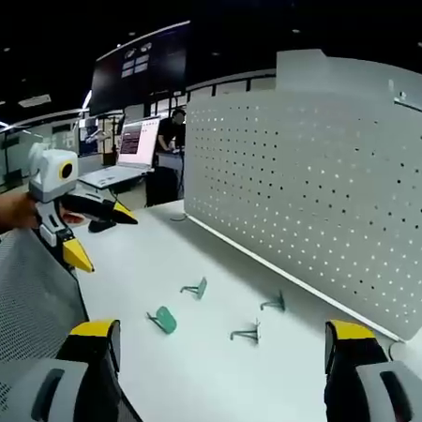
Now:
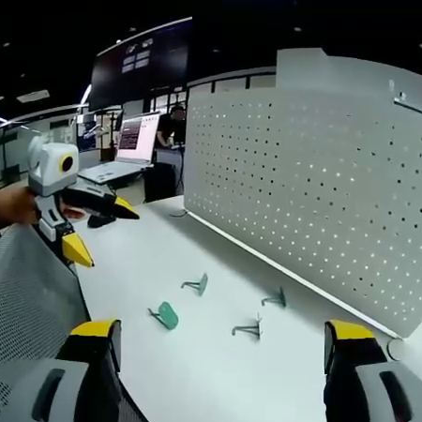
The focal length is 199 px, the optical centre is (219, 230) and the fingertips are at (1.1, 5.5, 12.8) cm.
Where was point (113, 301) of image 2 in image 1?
[113, 305]
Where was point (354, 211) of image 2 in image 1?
[353, 213]
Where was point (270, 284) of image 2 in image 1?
[269, 288]
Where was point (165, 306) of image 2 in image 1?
[163, 310]
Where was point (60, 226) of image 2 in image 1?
[61, 232]
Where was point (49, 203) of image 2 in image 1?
[49, 209]
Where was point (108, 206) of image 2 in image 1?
[107, 212]
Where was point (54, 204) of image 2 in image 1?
[54, 210]
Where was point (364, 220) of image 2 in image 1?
[363, 222]
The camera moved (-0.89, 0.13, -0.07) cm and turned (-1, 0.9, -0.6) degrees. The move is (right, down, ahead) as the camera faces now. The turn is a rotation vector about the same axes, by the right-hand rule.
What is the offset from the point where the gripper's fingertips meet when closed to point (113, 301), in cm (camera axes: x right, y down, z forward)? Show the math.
In image 1: (113, 305)
Lens distortion: too large to triangulate
Estimated depth: about 29.8 cm
Right of the camera: about -18.5 cm
Down from the camera: about 12.5 cm
From the fingertips = (right, down, depth) - fingertips = (-18.5, 12.5, 29.8) - (1.1, 5.5, 12.8) = (-19.6, 7.0, 17.0) cm
Between the fingers? no
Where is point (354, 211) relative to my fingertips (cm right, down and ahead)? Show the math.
In image 1: (353, 213)
Lens distortion: too large to triangulate
Estimated depth: about 26.9 cm
Right of the camera: about 21.9 cm
Down from the camera: about -3.1 cm
From the fingertips = (right, down, depth) - fingertips = (21.9, -3.1, 26.9) - (1.1, 5.5, 12.8) = (20.8, -8.6, 14.1) cm
Between the fingers? no
